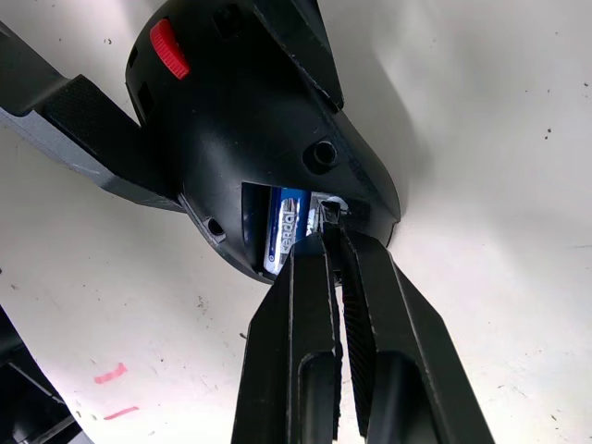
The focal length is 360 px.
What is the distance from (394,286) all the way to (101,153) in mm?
80

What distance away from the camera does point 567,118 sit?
0.339ft

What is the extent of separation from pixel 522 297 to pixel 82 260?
17.4 centimetres

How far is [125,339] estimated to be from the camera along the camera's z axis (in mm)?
165

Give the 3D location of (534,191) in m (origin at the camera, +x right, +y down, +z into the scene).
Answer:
(0.074, -0.009, 0.110)

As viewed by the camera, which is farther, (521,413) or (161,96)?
(521,413)

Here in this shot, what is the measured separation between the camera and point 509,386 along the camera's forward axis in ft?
0.420

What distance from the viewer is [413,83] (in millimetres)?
110

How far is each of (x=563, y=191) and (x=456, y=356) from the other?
0.078 metres

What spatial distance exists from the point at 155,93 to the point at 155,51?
1.2cm

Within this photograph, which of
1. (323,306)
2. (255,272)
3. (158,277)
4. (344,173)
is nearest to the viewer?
(323,306)

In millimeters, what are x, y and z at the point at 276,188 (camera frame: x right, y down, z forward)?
(-5, -9, 103)

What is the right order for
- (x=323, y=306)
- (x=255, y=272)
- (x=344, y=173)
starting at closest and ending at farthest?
(x=323, y=306)
(x=344, y=173)
(x=255, y=272)

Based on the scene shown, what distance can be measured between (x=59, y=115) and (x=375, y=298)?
0.282 feet

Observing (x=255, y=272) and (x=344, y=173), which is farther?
(x=255, y=272)

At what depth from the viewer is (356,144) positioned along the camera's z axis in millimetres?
96

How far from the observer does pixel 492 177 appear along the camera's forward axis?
4.41 inches

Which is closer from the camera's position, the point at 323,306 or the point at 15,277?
the point at 323,306

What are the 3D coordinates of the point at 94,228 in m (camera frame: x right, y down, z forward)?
(-0.085, 0.004, 0.151)

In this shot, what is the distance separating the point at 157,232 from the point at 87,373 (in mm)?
91

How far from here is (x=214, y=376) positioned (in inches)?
6.26

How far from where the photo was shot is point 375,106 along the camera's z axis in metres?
0.115

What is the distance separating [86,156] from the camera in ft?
0.303
